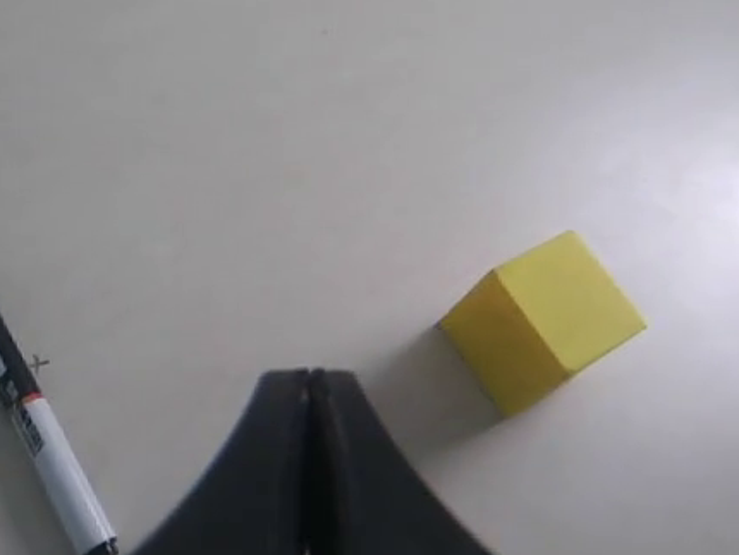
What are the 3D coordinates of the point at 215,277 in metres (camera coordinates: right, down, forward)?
(-0.077, 0.000, 0.418)

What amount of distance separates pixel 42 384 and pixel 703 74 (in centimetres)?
53.2

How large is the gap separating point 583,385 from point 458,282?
85mm

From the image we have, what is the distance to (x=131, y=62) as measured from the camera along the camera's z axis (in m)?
0.47

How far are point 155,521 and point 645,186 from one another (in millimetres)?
379

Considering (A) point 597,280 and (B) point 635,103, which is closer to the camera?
(A) point 597,280

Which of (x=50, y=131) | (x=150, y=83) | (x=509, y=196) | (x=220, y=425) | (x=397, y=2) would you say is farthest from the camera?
(x=397, y=2)

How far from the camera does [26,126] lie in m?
0.42

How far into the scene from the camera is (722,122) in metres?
0.63

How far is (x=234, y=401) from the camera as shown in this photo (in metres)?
0.39

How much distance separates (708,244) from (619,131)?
9.4 cm

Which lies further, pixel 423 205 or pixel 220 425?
pixel 423 205

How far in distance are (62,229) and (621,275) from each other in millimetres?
322

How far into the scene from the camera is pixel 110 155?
43.1 cm

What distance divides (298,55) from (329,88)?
0.097 ft

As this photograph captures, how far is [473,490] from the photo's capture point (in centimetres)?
41.5

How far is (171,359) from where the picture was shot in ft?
1.28

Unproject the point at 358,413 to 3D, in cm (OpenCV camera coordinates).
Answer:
(-0.1, 1.6, 10.4)

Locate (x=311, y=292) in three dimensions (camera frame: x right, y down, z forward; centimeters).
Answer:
(-3.0, 0.8, 43.5)

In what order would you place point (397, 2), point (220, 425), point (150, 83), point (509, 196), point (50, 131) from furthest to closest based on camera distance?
point (397, 2) > point (509, 196) > point (150, 83) > point (50, 131) > point (220, 425)

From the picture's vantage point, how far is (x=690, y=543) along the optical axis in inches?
17.52

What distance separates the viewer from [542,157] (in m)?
0.55
